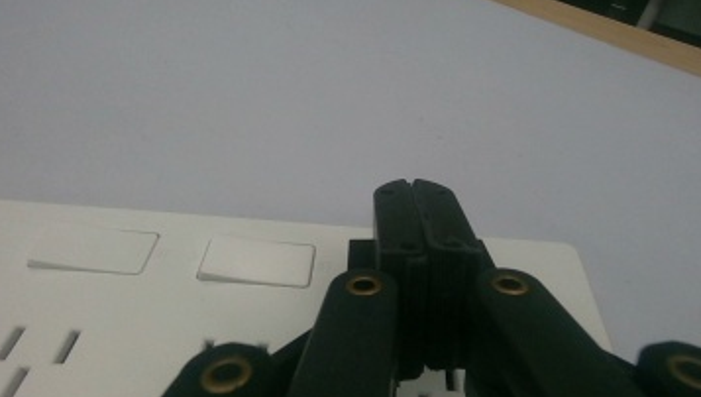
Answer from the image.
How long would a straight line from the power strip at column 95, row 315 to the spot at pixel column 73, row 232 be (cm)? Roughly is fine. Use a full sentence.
The distance of the power strip at column 95, row 315 from the spot at pixel column 73, row 232 is about 3 cm.
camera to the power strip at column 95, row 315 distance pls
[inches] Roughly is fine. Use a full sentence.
The z-distance from the camera to the power strip at column 95, row 315 is 4 in.
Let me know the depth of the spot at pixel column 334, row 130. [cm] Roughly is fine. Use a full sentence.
The spot at pixel column 334, row 130 has a depth from the camera of 20 cm.
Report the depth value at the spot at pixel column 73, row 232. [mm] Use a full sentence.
The camera is separated from the spot at pixel column 73, row 232 by 120 mm.
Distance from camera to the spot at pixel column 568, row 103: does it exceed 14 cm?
Yes
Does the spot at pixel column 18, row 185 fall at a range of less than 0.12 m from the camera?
No
